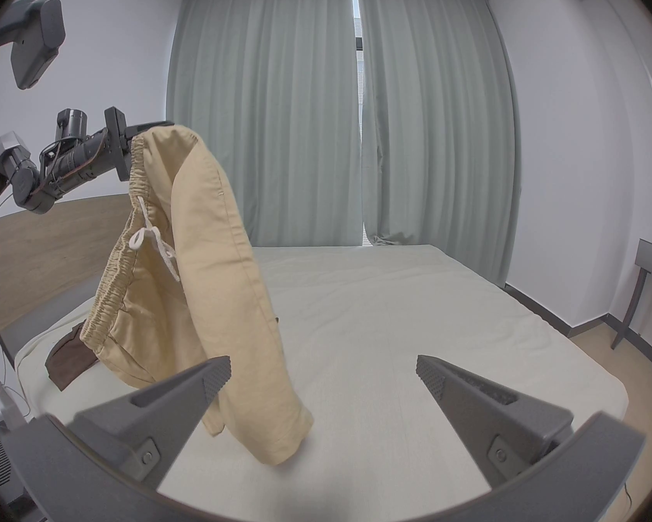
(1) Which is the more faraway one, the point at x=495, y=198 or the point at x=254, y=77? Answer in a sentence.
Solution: My answer is the point at x=495, y=198.
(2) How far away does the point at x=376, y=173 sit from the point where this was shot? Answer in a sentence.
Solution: Its depth is about 128.9 centimeters.
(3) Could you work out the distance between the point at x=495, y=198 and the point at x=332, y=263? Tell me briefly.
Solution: Estimated: 140.9 centimeters.
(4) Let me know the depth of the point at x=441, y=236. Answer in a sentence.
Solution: I'd say 144.6 centimeters.
